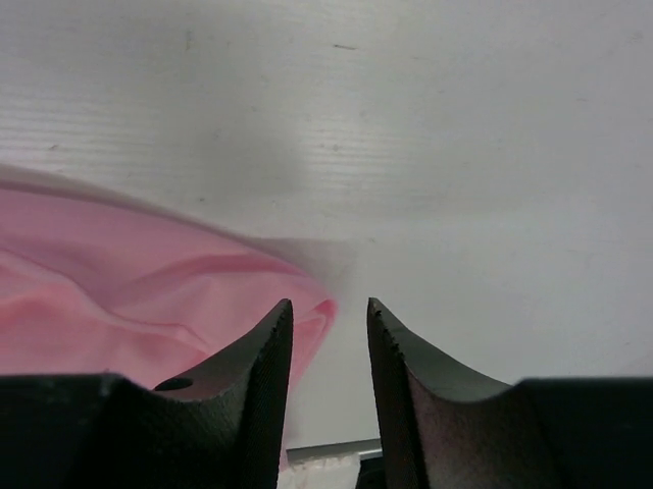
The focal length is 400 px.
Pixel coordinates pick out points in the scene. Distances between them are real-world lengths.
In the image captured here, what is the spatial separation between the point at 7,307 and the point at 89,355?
4.5cm

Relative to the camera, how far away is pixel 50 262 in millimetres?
186

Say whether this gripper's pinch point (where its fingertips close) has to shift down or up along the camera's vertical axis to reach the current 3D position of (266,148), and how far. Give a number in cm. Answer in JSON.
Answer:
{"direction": "up", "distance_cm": 6.5}

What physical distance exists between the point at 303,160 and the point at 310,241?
0.146ft

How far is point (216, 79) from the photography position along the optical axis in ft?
0.538

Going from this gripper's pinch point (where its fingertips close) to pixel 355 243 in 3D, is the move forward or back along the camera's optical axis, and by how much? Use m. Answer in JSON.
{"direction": "forward", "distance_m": 0.071}

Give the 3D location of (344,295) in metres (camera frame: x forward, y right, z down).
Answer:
(0.237, 0.006, 0.026)

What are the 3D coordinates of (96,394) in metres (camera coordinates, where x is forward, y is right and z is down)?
(0.034, -0.020, 0.012)

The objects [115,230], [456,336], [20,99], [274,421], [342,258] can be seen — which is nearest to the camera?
[274,421]

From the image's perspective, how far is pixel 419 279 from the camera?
244 mm

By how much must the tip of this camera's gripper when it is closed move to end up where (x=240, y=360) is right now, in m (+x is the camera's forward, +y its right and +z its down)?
(-0.060, -0.020, 0.007)

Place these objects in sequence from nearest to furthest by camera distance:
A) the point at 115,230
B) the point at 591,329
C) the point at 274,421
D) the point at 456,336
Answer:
1. the point at 274,421
2. the point at 115,230
3. the point at 456,336
4. the point at 591,329

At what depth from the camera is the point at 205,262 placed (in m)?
0.204

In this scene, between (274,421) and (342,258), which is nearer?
(274,421)

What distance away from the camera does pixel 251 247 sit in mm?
207

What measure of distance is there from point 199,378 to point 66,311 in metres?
0.159

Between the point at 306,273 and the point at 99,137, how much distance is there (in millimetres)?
117

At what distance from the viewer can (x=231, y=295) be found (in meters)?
0.218

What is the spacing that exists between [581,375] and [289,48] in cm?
34.5

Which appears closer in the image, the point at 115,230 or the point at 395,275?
the point at 115,230

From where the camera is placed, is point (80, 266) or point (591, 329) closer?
point (80, 266)

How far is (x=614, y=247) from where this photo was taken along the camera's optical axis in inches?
10.57

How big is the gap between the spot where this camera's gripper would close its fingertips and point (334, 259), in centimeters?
7.4

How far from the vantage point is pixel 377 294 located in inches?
9.53

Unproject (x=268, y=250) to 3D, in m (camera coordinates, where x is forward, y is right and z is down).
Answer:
(0.210, -0.034, 0.000)

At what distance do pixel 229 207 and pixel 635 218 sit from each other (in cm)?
25.6

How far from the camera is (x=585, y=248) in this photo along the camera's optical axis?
26.3 cm
